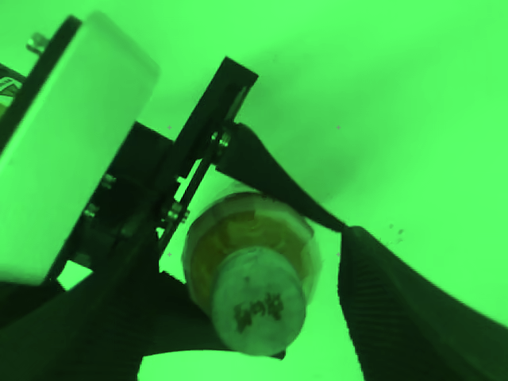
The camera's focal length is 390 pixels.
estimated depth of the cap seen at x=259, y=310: 11.6 centimetres
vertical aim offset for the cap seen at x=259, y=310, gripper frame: Down 1.1 centimetres
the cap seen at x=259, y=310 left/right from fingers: Right 0.2 centimetres
